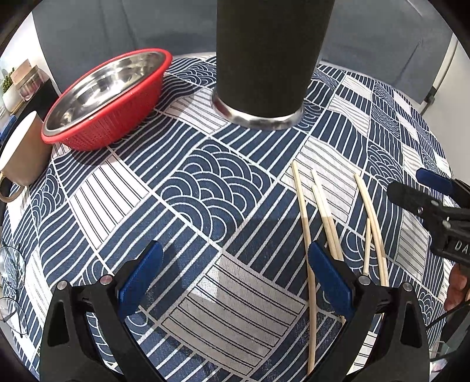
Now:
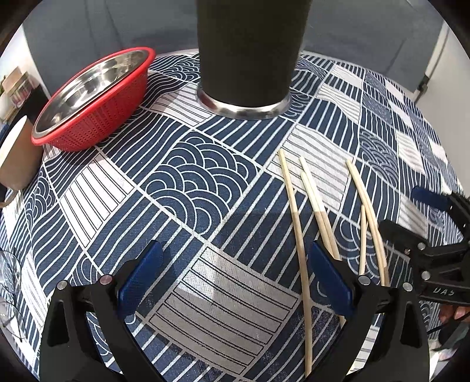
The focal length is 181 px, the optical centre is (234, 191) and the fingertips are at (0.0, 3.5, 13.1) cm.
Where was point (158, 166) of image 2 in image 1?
[174, 172]
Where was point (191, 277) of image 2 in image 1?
[205, 283]
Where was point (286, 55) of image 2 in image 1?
[303, 64]
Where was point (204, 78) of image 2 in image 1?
[220, 85]
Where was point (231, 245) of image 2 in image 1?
[245, 253]
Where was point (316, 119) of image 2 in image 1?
[327, 131]
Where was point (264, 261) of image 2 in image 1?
[275, 269]
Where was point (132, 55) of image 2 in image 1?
[147, 56]
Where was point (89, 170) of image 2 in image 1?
[101, 171]
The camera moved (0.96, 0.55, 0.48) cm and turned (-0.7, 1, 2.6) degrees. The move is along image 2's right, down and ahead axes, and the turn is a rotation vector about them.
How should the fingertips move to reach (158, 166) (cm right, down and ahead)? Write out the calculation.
In image 1: (174, 172)
Lens distortion: too large to triangulate
Depth by eye ~ 14.4 cm
Right of the camera ~ -6.5 cm
Down from the camera ~ -2.1 cm
Offset = (right, down, depth) - fingertips = (-6.5, -2.1, 14.4) - (0.0, 3.5, 13.1) = (-6.5, -5.6, 1.3) cm
Between the fingers? no
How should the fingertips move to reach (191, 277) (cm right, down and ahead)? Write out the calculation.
In image 1: (205, 283)
Lens distortion: too large to triangulate
Depth by eye ~ 10.6 cm
Right of the camera ~ -2.8 cm
Down from the camera ~ 5.6 cm
Offset = (right, down, depth) - fingertips = (-2.8, 5.6, 10.6) - (0.0, 3.5, 13.1) = (-2.8, 2.1, -2.5) cm
Between the fingers? maybe
